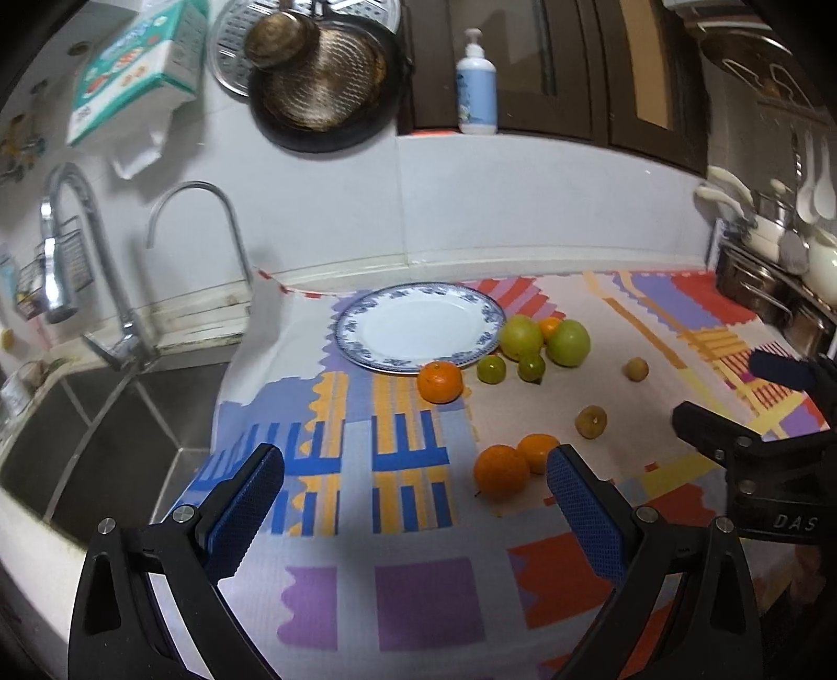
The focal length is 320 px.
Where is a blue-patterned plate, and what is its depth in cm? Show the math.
Location: (355, 335)
Endpoints: (336, 340), (504, 315)
Span in pixels = √((504 - 336)² + (340 - 315)²) = 170 px
Physical span ≈ 21.3 cm
Distance = focal length × physical span / span in pixels = 320 × 21.3 / 170 = 40.1 cm
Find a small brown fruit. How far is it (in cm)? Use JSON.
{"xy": [591, 421], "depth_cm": 23.5}
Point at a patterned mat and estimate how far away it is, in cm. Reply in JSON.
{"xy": [418, 601], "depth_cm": 15.4}
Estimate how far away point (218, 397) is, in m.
0.35
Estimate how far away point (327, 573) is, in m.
0.17
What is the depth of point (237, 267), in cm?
46.3
